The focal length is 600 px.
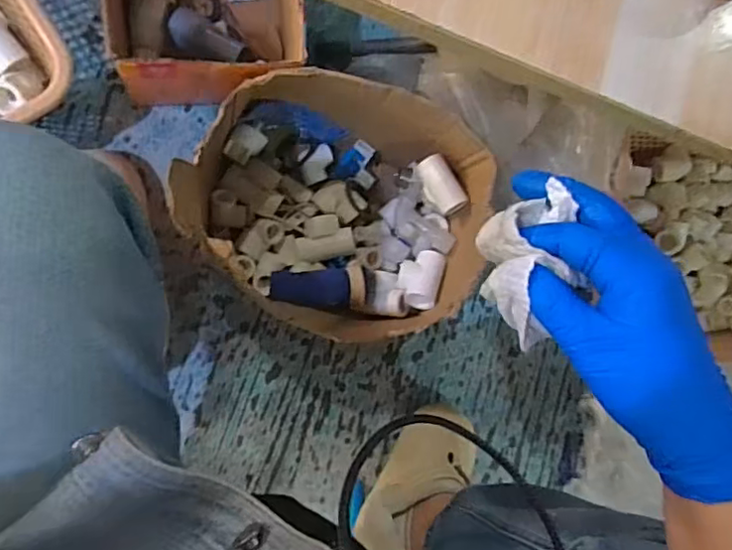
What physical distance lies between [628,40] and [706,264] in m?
0.65

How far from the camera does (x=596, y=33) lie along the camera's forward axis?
332mm

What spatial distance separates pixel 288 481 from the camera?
75.0cm

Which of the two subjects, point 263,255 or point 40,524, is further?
point 263,255

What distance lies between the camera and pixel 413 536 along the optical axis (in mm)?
628

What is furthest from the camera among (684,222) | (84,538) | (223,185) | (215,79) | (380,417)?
(684,222)

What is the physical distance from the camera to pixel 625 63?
33.8 cm

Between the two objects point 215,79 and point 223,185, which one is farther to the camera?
point 223,185

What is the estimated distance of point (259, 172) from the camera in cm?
70.9

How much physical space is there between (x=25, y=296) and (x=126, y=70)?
0.39 metres

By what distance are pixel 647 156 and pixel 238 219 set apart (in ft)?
1.88

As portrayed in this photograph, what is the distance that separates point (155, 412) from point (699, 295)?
80.9 cm

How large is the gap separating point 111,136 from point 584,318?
627 mm

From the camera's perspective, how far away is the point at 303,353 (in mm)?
760

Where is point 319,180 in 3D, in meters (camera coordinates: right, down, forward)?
(-0.057, -0.118, 0.749)

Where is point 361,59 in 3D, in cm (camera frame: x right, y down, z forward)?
(-0.5, -26.5, 74.2)

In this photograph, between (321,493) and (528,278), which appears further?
(321,493)

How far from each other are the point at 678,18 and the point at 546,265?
0.612 feet

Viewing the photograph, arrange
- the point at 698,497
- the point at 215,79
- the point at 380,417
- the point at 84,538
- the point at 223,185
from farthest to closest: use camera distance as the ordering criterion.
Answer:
the point at 380,417, the point at 223,185, the point at 215,79, the point at 84,538, the point at 698,497

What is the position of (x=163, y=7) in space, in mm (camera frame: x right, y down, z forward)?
(-230, -303, 682)

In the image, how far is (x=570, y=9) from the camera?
1.080ft

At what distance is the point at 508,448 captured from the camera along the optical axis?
832 mm

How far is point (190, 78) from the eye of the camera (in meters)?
0.61
